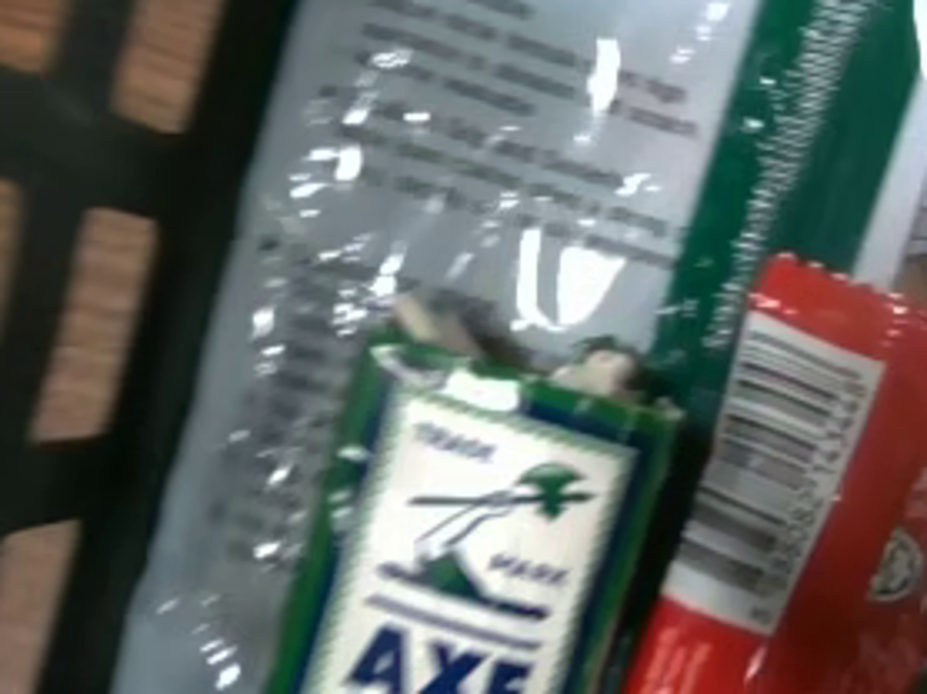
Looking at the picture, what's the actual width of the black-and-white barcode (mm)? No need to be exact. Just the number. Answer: 13
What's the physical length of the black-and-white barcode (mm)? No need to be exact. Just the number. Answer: 32
